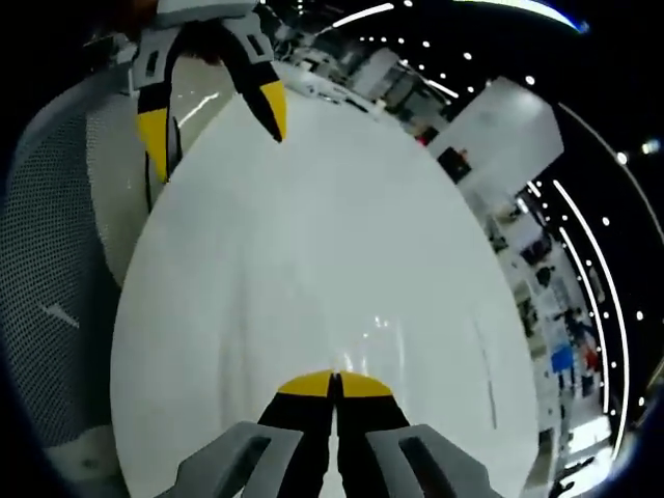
Work out whether pixel (273, 265) or pixel (387, 81) is the more distant one. pixel (387, 81)
Estimate the true distance between pixel (273, 265) and pixel (477, 342). Report lengths in metres. 0.428
Tell me the distance from the viewpoint to pixel (377, 188). Report lengths in metres. 0.438
Estimate the distance from the camera to pixel (463, 351). Report lengths in metres. 0.322
